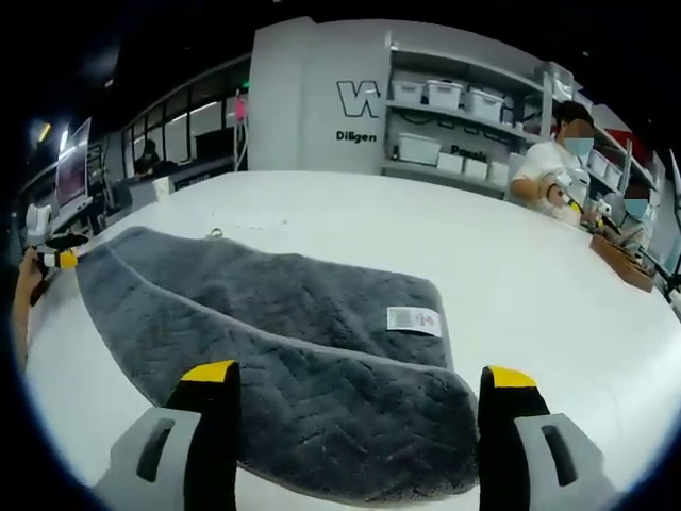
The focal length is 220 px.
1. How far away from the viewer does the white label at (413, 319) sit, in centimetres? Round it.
Around 19 cm.
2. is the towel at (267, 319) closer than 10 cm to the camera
No.
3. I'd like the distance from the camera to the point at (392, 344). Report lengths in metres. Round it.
Around 0.17 m.
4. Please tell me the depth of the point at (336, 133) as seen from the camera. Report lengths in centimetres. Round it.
Around 224 cm.
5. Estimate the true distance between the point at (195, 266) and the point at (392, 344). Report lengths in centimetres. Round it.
Around 26 cm.
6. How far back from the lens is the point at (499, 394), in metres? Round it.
Around 0.07 m.
